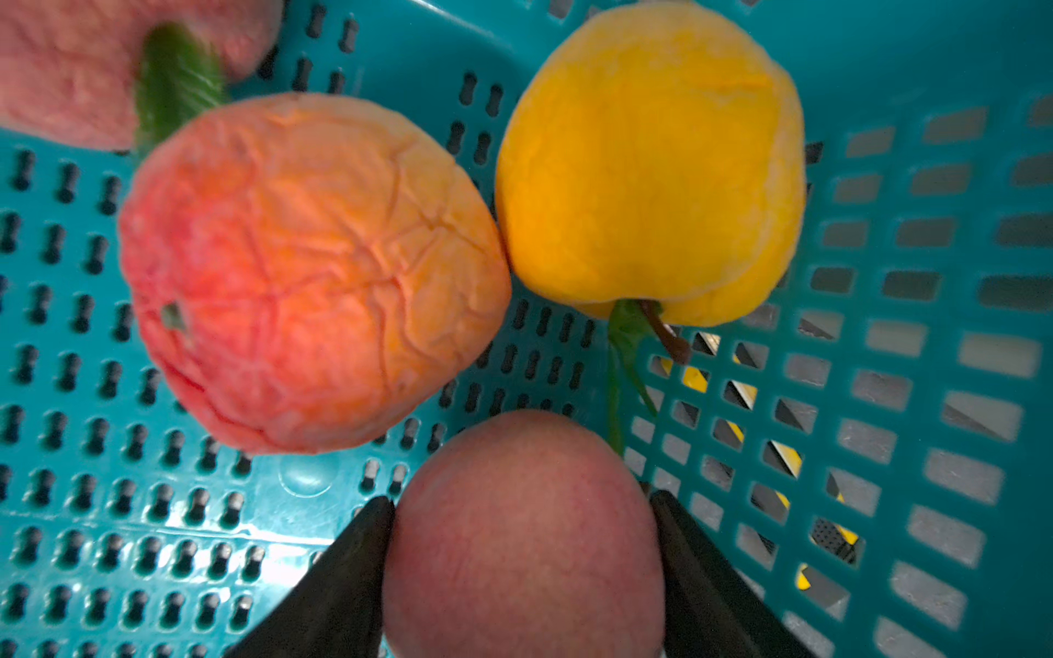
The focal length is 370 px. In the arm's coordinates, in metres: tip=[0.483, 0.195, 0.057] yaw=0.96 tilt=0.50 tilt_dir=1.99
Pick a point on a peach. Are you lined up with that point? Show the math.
Peach: pixel (524, 535)
Going straight down, the gripper lands at: (520, 528)
Error right in the image ~ -0.006 m
Error up in the image ~ 0.014 m
Image right, in the arm's axes = (cos(yaw), sin(yaw)) = (cos(0.96), sin(0.96)) = (0.574, 0.819)
Image up, in the arm's axes = (-sin(yaw), cos(yaw)) = (-0.819, 0.574)
Move = error right * image right + error up * image up = -0.006 * (0.574, 0.819) + 0.014 * (-0.819, 0.574) = (-0.015, 0.003) m
New position = tip + move = (0.483, 0.195) + (-0.015, 0.003) = (0.468, 0.198) m
Distance to move = sqrt((-0.015)**2 + 0.003**2) = 0.015 m
Lined up (within 0.02 m)? 0.015 < 0.02, so yes
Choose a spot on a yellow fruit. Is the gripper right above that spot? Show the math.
Yellow fruit: pixel (650, 166)
Going straight down, the gripper lands at: (520, 528)
Error right in the image ~ 0.015 m
Error up in the image ~ 0.078 m
Image right, in the arm's axes = (cos(yaw), sin(yaw)) = (cos(0.96), sin(0.96)) = (0.574, 0.819)
Image up, in the arm's axes = (-sin(yaw), cos(yaw)) = (-0.819, 0.574)
Move = error right * image right + error up * image up = 0.015 * (0.574, 0.819) + 0.078 * (-0.819, 0.574) = (-0.055, 0.057) m
New position = tip + move = (0.483, 0.195) + (-0.055, 0.057) = (0.428, 0.252) m
Distance to move = sqrt((-0.055)**2 + 0.057**2) = 0.079 m
Lined up (within 0.02 m)? 0.079 >= 0.02, so no
